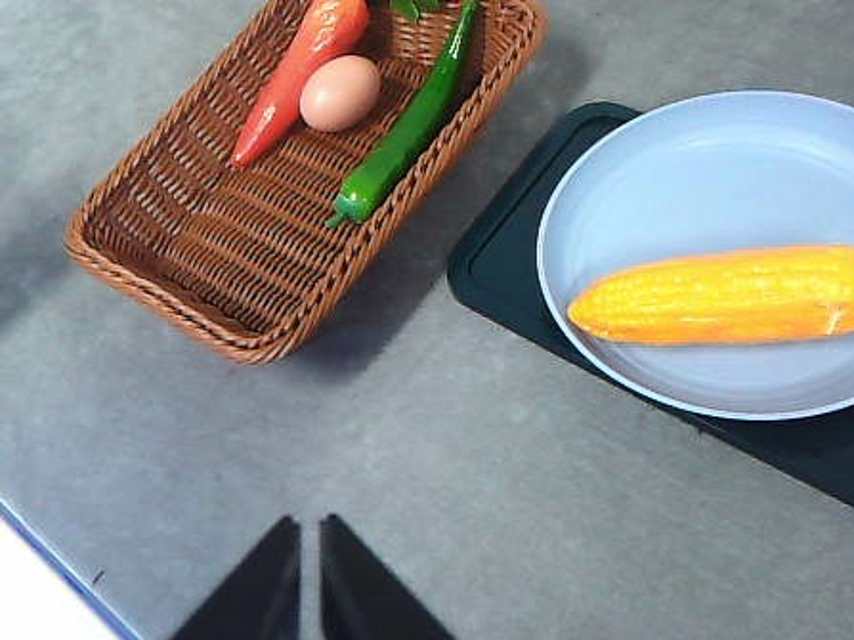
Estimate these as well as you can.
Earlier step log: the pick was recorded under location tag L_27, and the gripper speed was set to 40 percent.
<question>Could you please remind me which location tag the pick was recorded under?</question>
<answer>The pick was recorded under location tag L_27.</answer>
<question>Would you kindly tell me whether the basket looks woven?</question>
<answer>Yes, it looks woven.</answer>
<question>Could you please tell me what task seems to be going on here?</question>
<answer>Sorting or moving food items</answer>
<question>The pinkish egg near (342, 92) less wide than 20 mm?</question>
<answer>No</answer>
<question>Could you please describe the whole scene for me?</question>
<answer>A brown woven basket on a grey surface holds an orange-red carrot, an egg and a long green pepper, with a bit of something green at the top edge. To the right, a yellow ear of corn lies on a light-blue plate that rests on a dark tray-like object. The dark tips of a gripper are visible at the bottom.</answer>
